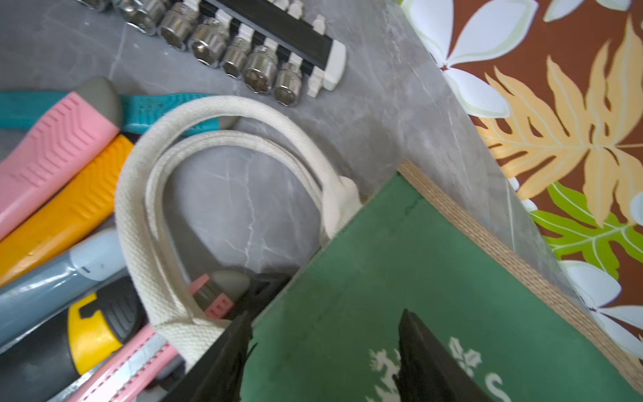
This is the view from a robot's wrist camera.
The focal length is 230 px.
Would the gripper have to move left or right to meet the socket set rail?
1. right
2. left

2. left

Robot, how far forward along the gripper's axis is the socket set rail from your fingertips?
1. 7.6 cm
2. 12.1 cm
3. 4.7 cm
4. 19.4 cm

4. 19.4 cm

